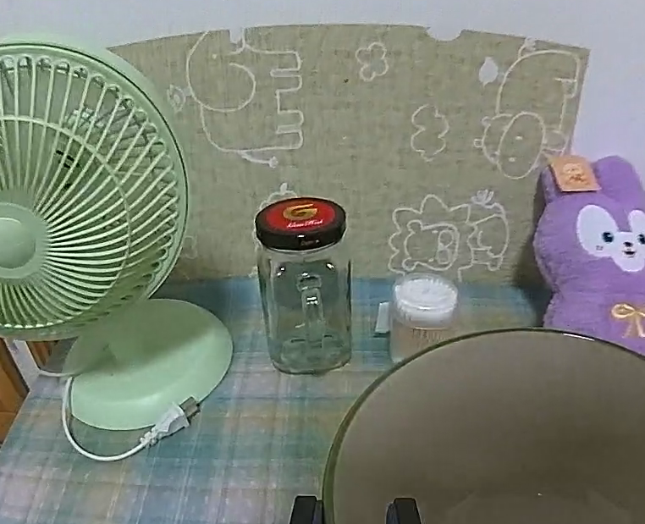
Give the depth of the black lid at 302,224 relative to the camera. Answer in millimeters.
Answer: approx. 401 mm
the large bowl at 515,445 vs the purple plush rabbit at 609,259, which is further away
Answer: the purple plush rabbit
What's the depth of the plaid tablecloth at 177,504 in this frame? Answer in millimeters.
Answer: approx. 342 mm
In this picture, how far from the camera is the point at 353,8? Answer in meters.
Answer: approx. 0.426 m
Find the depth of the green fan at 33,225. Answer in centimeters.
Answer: approx. 26.4 cm
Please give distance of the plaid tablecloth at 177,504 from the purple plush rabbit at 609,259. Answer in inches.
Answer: approx. 16.2 in
